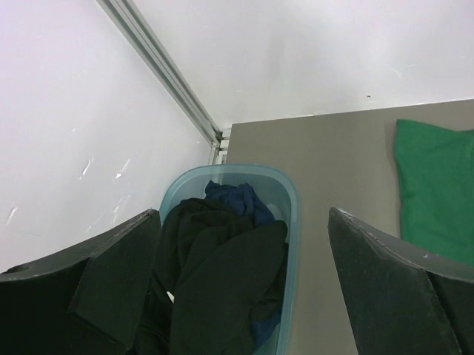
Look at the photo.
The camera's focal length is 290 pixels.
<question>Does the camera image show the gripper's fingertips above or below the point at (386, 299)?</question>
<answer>above</answer>
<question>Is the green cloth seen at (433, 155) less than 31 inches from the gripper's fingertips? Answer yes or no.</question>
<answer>yes</answer>
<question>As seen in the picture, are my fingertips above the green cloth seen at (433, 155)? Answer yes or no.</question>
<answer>no</answer>
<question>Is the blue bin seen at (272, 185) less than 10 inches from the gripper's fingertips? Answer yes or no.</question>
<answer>no</answer>
